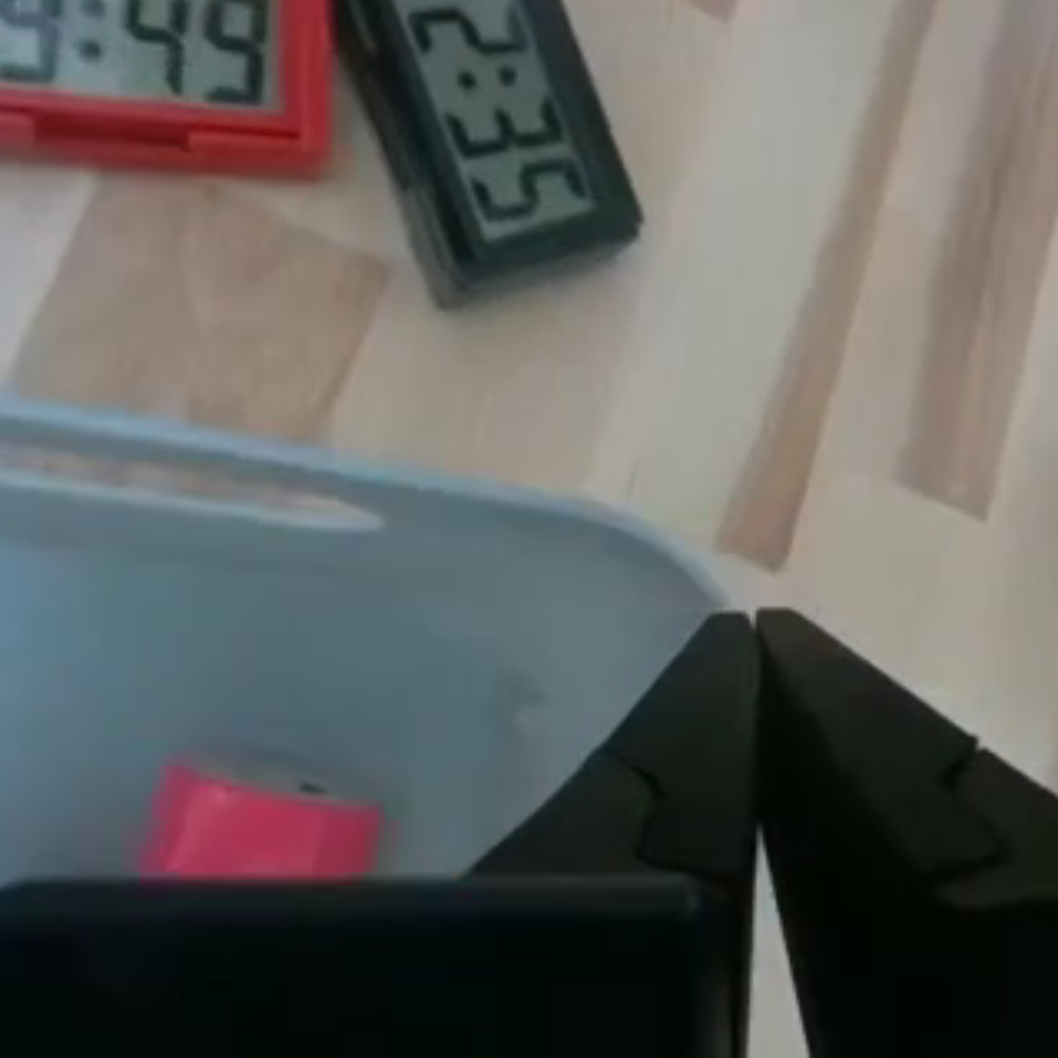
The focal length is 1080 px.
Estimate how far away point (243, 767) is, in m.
0.16
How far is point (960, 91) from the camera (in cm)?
24.0
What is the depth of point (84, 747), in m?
0.16
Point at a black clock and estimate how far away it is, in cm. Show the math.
Location: (482, 147)
Endpoints: (373, 125), (578, 50)
Size in pixels = √((578 - 373)² + (125 - 50)²) = 218 px
True size ≈ 3.9 cm
Depth = focal length × true size / size in pixels = 1080 × 3.9 / 218 = 19.3 cm
